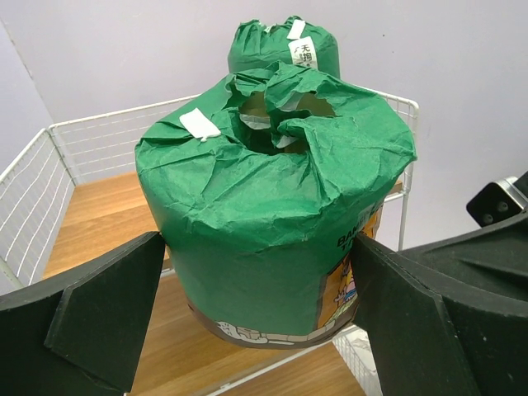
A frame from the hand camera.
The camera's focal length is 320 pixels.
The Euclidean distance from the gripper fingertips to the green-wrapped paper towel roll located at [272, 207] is 56 mm.
